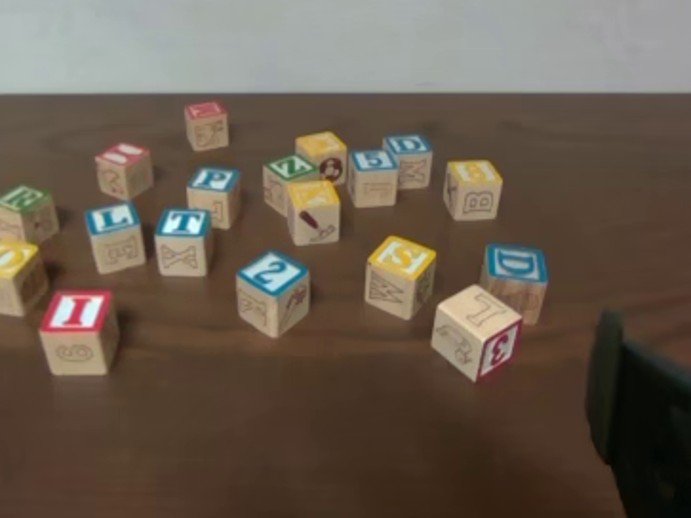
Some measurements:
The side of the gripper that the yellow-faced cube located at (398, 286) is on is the right.
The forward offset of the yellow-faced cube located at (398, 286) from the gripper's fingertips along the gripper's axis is 0.21 meters.
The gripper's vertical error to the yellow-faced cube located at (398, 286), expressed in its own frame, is 0.12 meters down.
